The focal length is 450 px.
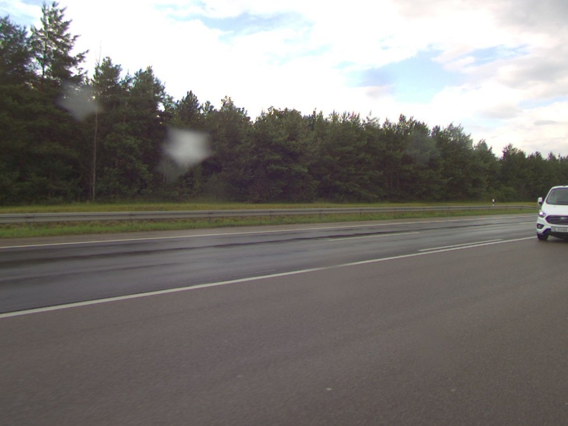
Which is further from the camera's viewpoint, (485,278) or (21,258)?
(21,258)

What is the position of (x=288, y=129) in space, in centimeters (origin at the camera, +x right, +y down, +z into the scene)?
(29, -663, 3731)

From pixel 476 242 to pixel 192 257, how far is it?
977 centimetres

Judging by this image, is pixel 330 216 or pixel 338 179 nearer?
pixel 330 216

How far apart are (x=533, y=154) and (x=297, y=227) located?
71.3m

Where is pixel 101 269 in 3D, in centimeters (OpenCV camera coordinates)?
(-356, 107, 857)

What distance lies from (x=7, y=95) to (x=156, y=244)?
52.3ft

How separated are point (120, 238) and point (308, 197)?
26026mm

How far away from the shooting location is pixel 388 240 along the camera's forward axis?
15.4m

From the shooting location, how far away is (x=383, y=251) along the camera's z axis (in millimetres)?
12493

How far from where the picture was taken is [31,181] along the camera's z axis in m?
24.5

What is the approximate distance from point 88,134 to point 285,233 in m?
19.2

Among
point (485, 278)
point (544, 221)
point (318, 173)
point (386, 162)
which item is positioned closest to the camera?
point (485, 278)

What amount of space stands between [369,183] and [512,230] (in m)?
26.9

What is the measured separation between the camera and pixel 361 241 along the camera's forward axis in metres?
14.8

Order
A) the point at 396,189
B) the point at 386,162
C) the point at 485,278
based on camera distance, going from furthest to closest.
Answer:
the point at 386,162
the point at 396,189
the point at 485,278

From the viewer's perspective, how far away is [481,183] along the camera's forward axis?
60.8m

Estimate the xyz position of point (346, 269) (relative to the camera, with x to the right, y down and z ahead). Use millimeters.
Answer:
(1263, 1094, 9456)

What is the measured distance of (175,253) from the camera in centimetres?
1119

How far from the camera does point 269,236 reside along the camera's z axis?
16.0 meters

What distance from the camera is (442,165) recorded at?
51177 millimetres

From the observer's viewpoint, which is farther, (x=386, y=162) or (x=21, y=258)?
(x=386, y=162)

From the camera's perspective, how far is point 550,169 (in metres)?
75.9
